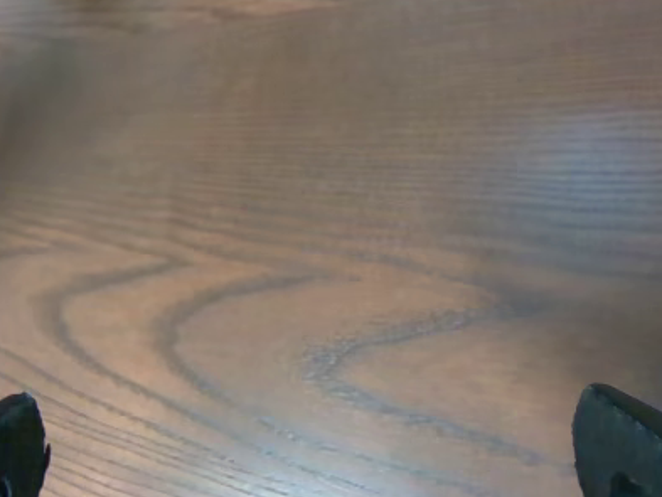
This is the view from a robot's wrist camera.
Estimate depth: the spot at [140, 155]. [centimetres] ~35.8 cm
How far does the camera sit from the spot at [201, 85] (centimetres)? ~36.1 cm
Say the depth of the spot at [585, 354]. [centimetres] ~22.3 cm
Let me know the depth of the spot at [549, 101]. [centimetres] ~26.6 cm
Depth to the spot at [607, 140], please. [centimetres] ~24.9 cm
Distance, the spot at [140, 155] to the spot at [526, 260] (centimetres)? ~25.0 cm
